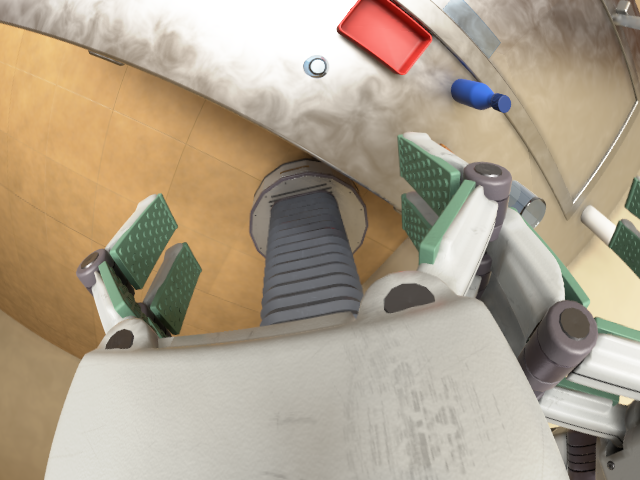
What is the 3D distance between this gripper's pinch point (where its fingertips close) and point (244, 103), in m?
0.36

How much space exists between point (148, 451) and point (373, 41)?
1.608 feet

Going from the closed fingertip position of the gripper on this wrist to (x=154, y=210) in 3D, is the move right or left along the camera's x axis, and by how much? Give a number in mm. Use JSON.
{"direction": "left", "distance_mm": 58}

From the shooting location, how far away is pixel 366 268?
1.88 m

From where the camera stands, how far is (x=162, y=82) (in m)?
1.04

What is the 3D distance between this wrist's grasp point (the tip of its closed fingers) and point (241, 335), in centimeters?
8.8

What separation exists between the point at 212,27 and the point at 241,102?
142mm

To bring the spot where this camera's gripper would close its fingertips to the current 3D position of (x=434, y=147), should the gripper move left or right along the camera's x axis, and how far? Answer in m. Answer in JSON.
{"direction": "right", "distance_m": 0.058}

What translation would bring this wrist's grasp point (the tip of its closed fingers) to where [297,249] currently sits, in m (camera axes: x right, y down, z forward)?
(-0.059, 0.046, 0.787)

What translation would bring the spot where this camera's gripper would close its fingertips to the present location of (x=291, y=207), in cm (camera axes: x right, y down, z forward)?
(-10.4, -12.3, 102.2)

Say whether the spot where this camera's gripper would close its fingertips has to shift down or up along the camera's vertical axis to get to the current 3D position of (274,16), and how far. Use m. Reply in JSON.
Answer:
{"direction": "up", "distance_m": 0.330}

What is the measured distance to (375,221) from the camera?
1.66 metres

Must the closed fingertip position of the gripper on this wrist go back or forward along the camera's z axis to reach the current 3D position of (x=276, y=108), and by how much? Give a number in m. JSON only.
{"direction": "forward", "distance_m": 0.286}

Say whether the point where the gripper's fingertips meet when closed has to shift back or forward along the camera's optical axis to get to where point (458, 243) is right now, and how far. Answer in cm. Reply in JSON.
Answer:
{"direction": "back", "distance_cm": 7.4}

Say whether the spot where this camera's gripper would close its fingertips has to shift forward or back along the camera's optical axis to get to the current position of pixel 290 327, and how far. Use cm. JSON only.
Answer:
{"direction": "back", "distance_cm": 8.2}

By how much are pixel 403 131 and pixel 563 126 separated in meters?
0.46

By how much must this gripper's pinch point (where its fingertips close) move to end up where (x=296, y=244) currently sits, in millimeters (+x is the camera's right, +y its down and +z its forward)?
(-63, 30, 796)

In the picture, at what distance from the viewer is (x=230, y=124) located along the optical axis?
1.23 meters

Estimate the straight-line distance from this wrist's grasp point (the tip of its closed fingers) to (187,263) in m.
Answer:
0.06

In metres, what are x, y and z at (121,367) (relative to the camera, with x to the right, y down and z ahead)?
(-0.035, 0.022, 0.036)
